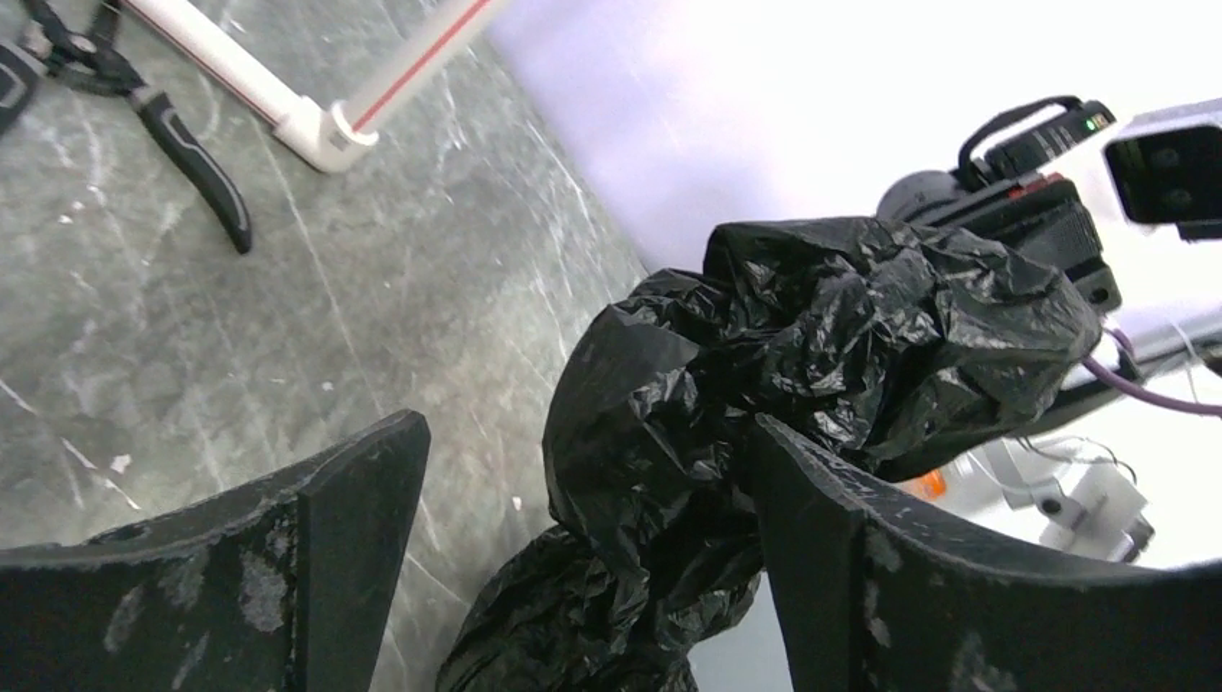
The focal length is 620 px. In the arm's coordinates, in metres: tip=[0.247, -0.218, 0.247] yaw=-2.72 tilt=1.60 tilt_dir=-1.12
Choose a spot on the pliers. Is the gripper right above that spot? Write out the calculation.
Pliers: pixel (61, 54)
Where the gripper would land: (583, 422)
Gap right in the image ≈ -0.172 m
Gap up in the image ≈ 0.233 m
Image right, in the arm's axes = (cos(yaw), sin(yaw)) = (cos(-2.72), sin(-2.72)) = (-0.912, -0.409)
Image up, in the arm's axes = (-sin(yaw), cos(yaw)) = (0.409, -0.912)
Move = gap right · image right + gap up · image up = -0.172 · (-0.912, -0.409) + 0.233 · (0.409, -0.912) = (0.252, -0.142) m
New position = tip + move = (0.247, -0.218) + (0.252, -0.142) = (0.499, -0.360) m
Distance to move = √(0.252² + (-0.142)²) = 0.289 m
Lined up (within 0.02 m)? 0.289 ≥ 0.02, so no
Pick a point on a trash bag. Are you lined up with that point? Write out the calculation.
Trash bag: pixel (876, 330)
Where the gripper would land: (583, 422)
Gap right in the image ≈ 0.037 m
Gap up in the image ≈ 0.019 m
Image right, in the arm's axes = (cos(yaw), sin(yaw)) = (cos(-2.72), sin(-2.72)) = (-0.912, -0.409)
Image up, in the arm's axes = (-sin(yaw), cos(yaw)) = (0.409, -0.912)
Move = gap right · image right + gap up · image up = 0.037 · (-0.912, -0.409) + 0.019 · (0.409, -0.912) = (-0.026, -0.032) m
New position = tip + move = (0.247, -0.218) + (-0.026, -0.032) = (0.221, -0.250) m
Distance to move = √((-0.026)² + (-0.032)²) = 0.041 m
Lined up (within 0.02 m)? 0.041 ≥ 0.02, so no
